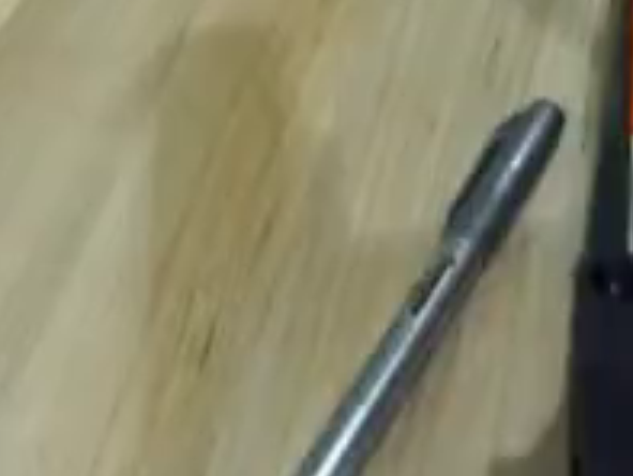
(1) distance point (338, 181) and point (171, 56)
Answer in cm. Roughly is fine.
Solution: 6
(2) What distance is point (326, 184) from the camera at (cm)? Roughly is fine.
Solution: 29
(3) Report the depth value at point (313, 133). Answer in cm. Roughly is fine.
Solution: 30
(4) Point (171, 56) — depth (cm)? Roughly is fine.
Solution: 31
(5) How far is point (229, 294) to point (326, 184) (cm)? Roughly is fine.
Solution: 3
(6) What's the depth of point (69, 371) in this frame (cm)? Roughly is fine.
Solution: 28
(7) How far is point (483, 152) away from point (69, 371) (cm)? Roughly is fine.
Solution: 11
